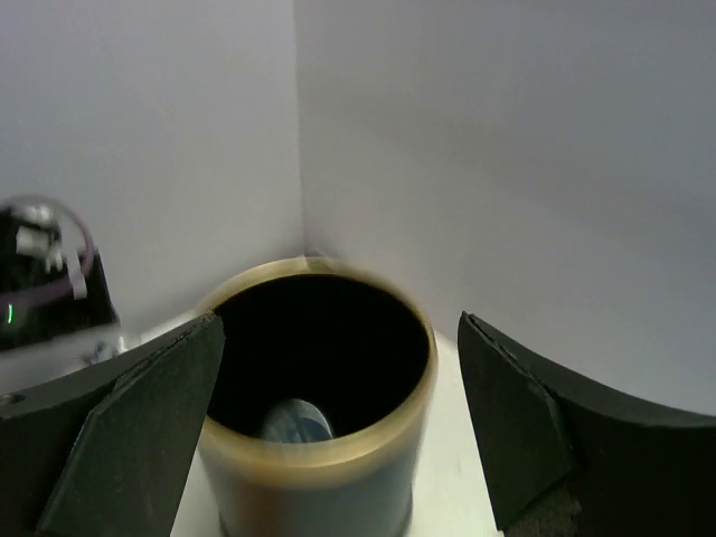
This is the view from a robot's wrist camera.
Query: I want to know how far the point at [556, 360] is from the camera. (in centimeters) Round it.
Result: I'd say 61 centimeters.
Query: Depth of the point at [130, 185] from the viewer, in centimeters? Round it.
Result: About 65 centimeters.
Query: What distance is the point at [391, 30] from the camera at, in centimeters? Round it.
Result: It's roughly 60 centimeters from the lens.
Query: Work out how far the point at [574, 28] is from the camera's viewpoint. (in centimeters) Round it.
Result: Around 44 centimeters.
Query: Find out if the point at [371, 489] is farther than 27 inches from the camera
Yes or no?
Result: no
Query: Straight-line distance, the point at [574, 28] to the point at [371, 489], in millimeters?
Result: My estimate is 478 millimeters.
